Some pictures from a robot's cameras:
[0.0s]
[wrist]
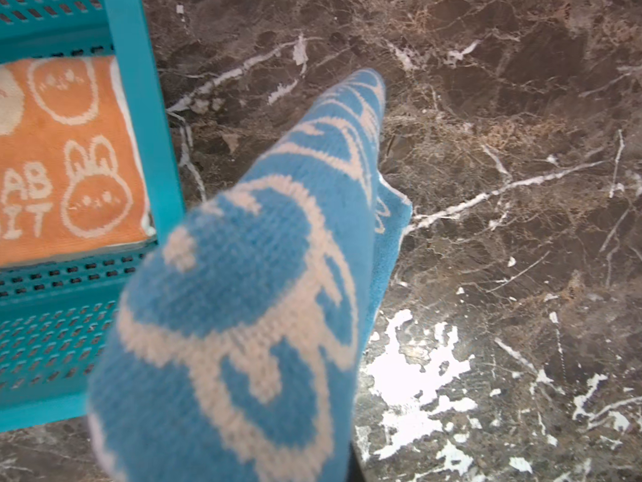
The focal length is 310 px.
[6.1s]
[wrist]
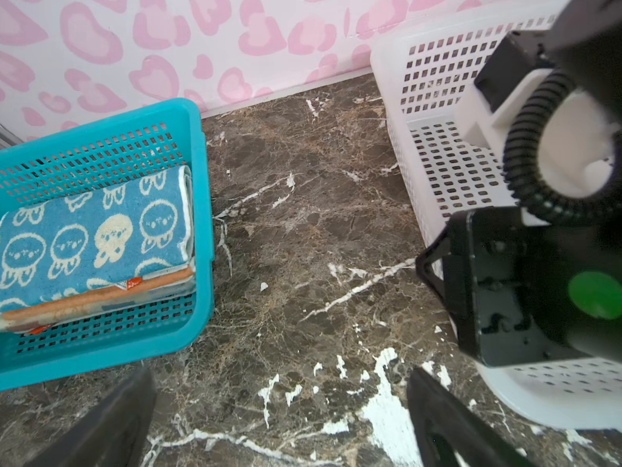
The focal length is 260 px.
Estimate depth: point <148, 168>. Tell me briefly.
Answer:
Roughly 0.339 m.
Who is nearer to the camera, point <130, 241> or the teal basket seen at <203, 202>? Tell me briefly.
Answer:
Going with the teal basket seen at <203, 202>.
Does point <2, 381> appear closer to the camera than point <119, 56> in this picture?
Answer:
Yes.
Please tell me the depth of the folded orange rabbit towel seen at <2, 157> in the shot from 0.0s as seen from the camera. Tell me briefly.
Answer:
It's roughly 0.200 m from the lens.
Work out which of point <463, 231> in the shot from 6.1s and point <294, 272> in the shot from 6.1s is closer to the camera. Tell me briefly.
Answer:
Point <463, 231> in the shot from 6.1s is the nearer one.
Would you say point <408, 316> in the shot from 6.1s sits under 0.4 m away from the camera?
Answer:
Yes.
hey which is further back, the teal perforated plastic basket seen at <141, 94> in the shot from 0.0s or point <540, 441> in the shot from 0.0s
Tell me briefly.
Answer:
Point <540, 441> in the shot from 0.0s lies farther out.
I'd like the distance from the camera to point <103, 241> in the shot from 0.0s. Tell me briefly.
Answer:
It's about 0.208 m away.
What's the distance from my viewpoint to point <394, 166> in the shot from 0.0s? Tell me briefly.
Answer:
0.268 m.
